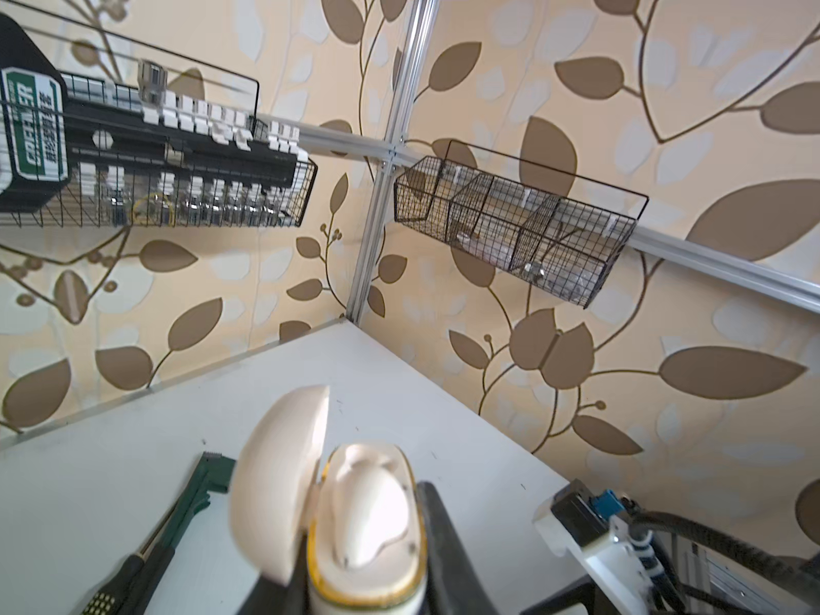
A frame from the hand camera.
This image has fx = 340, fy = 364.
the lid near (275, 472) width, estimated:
1.7 cm.
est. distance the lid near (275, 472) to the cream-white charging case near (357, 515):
1.9 cm.
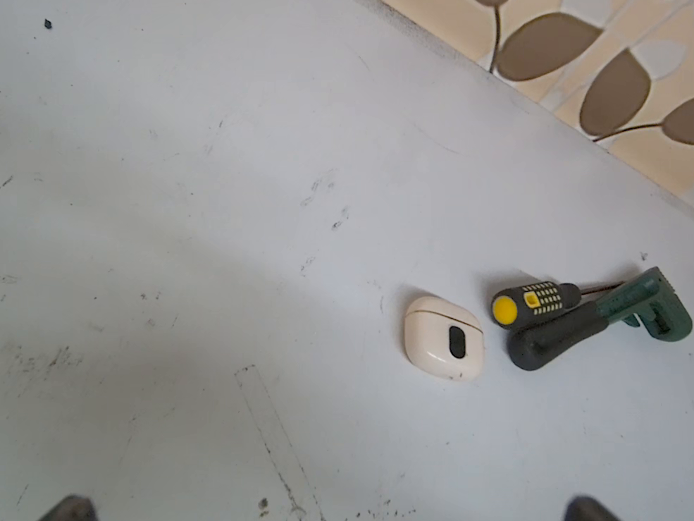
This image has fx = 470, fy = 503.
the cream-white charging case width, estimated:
5.2 cm.
